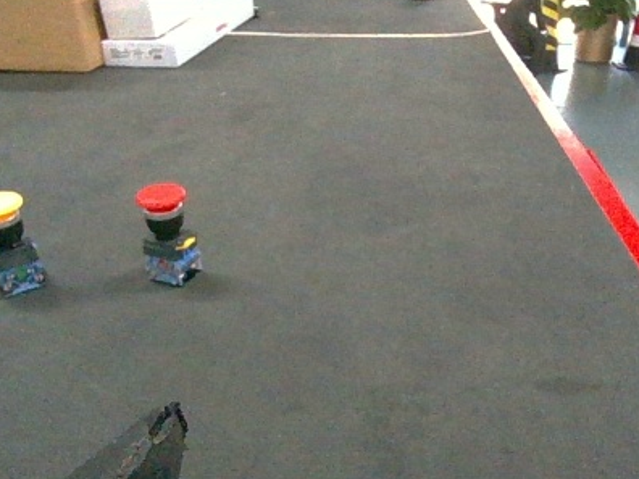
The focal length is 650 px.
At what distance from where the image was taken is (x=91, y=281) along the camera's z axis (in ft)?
1.836

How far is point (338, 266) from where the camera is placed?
57.2 cm

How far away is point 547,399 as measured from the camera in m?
0.406

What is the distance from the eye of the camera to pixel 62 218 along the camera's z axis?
2.224 feet

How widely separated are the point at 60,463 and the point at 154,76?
90.1 cm

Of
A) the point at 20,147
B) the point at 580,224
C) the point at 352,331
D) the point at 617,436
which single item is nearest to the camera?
the point at 617,436

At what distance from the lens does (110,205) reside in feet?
2.316

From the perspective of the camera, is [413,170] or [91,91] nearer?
[413,170]

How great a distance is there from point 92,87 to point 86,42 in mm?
122

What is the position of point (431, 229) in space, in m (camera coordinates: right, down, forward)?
(0.112, -0.009, 0.636)

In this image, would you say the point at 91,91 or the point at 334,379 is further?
the point at 91,91

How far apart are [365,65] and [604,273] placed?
0.778 metres

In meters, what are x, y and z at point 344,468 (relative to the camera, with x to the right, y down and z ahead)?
(0.015, 0.132, 0.366)

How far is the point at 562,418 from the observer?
39.0 cm

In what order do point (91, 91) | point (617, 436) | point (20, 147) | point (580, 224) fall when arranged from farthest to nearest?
point (91, 91), point (20, 147), point (580, 224), point (617, 436)

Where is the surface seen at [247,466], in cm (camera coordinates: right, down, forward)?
(-4.1, 13.1, 37.0)

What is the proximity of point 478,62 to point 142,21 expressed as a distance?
24.12 inches

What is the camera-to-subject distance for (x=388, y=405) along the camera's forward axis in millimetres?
409

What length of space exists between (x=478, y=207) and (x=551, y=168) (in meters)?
0.156

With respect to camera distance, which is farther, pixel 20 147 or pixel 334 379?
pixel 20 147

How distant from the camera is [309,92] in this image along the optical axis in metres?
1.068

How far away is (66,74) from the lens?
3.908 ft

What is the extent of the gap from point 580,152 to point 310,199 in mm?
369
